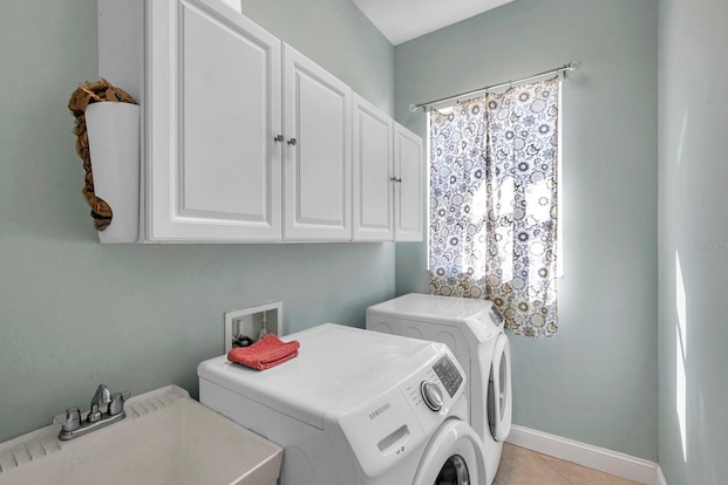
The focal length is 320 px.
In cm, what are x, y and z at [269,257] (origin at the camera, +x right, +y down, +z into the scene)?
(-48, 7, 159)

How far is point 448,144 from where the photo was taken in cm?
252

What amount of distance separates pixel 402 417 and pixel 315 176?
964 millimetres

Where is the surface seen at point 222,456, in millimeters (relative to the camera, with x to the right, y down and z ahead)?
(-415, 626, 920)

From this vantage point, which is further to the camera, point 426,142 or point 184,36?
point 426,142

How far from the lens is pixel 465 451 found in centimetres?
111

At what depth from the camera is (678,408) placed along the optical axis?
149 cm

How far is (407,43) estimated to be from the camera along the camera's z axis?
110 inches

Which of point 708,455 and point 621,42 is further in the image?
point 621,42

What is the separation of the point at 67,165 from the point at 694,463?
2.51m

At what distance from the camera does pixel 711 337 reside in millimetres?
1116

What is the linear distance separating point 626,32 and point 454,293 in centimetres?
198

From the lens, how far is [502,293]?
7.41 feet

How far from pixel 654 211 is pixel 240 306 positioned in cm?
238

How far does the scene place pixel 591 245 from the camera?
206 centimetres

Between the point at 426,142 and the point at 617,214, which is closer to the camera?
the point at 617,214

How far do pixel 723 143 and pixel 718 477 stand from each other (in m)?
1.08

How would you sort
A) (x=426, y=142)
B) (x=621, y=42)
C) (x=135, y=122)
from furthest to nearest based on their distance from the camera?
1. (x=426, y=142)
2. (x=621, y=42)
3. (x=135, y=122)

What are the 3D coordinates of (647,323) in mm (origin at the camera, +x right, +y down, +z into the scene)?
(1693, 488, 1900)

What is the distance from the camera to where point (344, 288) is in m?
2.10

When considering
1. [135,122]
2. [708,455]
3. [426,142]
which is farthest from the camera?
[426,142]

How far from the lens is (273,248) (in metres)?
1.62

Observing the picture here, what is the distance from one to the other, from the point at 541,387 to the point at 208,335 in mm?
2155
